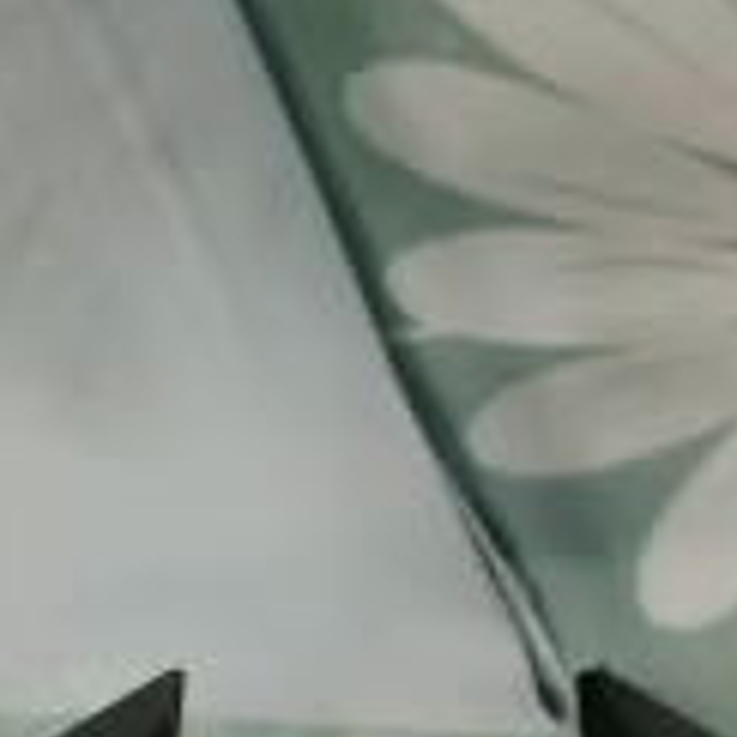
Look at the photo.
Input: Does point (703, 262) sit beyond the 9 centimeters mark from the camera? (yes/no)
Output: yes
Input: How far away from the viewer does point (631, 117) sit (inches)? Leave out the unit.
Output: 5.4
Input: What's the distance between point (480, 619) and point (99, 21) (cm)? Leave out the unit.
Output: 8.8
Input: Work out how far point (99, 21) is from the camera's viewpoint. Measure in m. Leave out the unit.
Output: 0.153
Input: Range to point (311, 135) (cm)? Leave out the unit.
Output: 15.1
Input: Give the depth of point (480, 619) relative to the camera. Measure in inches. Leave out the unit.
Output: 7.1
